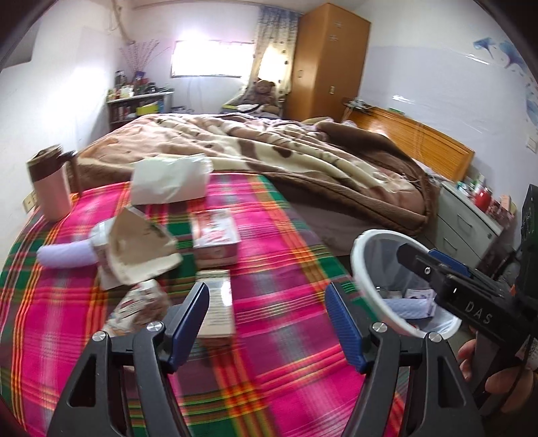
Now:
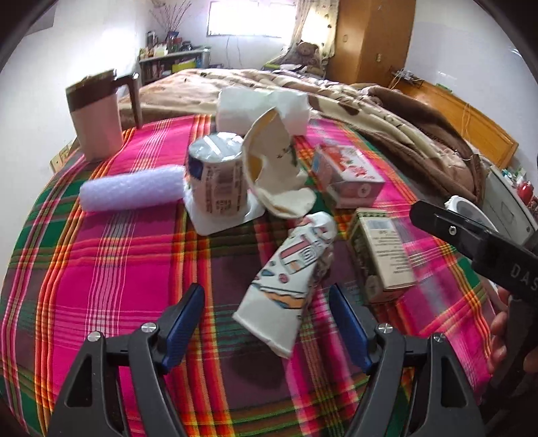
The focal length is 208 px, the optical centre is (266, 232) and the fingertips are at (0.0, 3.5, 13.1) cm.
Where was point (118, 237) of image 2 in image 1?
[61, 287]
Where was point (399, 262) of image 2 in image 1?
[216, 316]
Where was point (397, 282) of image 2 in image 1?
[209, 333]
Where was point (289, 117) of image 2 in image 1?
[184, 185]
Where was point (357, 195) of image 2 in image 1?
[212, 257]
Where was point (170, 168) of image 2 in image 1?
[87, 242]
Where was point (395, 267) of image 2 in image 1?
[211, 321]
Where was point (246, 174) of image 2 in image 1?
[111, 254]
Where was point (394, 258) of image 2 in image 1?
[213, 313]
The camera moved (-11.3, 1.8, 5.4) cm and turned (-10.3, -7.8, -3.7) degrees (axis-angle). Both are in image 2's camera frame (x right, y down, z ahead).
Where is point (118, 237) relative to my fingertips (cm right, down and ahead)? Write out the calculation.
Same point in image 1: (61, 287)
Lens distortion: too large to triangulate
Estimated depth: about 14.5 cm
Right of the camera: about -12.6 cm
Down from the camera: about 0.4 cm
From the fingertips = (right, down, depth) - fingertips = (-12.6, 0.4, 14.5) - (0.0, 3.5, 13.1) = (-12.6, -3.1, 1.4) cm
Between the fingers? no
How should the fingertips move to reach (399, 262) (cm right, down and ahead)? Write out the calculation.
Same point in image 1: (216, 316)
Lens distortion: too large to triangulate
Estimated depth: about 12.1 cm
Right of the camera: about 9.2 cm
Down from the camera: about 2.1 cm
From the fingertips = (right, down, depth) - fingertips = (9.2, 2.1, 12.1) - (0.0, 3.5, 13.1) = (9.2, -1.4, -1.0) cm
Between the fingers? no
